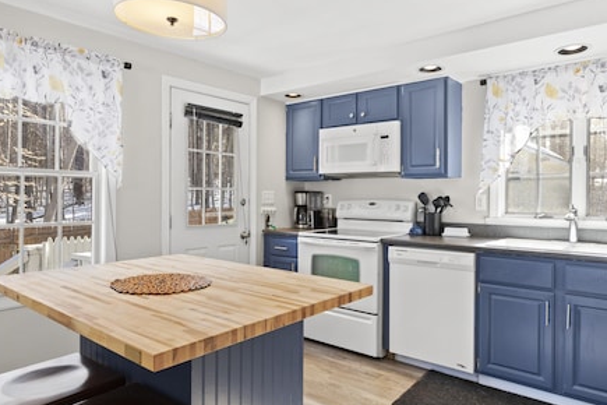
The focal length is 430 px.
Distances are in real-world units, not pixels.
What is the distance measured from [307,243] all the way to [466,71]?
1.80 m

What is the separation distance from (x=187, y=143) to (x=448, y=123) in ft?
6.61

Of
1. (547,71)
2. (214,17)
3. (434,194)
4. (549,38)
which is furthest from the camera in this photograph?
(434,194)

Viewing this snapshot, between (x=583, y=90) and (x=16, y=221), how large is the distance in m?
3.63

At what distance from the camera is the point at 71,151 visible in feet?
9.02

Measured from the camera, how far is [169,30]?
5.58 ft

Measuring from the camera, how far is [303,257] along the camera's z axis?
3.64m

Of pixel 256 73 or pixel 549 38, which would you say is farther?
pixel 256 73

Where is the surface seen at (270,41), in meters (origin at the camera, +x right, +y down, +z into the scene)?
(-0.24, -1.15, 3.06)

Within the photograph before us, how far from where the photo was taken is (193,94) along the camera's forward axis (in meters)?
3.40

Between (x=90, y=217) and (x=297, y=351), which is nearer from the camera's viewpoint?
(x=297, y=351)

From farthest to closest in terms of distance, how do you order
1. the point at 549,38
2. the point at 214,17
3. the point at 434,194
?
the point at 434,194
the point at 549,38
the point at 214,17

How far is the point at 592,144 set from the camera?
299 cm

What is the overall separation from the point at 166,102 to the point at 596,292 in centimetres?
302

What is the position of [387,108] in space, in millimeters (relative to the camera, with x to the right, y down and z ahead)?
(687, -775, 3543)

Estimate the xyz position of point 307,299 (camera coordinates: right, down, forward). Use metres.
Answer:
(0.01, 0.32, 1.40)

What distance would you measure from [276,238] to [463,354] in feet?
5.89

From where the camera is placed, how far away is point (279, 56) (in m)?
3.39

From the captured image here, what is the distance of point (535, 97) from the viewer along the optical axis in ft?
9.86

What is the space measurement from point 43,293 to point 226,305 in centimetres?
66

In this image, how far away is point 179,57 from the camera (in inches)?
130

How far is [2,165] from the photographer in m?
2.44

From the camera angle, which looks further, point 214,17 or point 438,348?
point 438,348
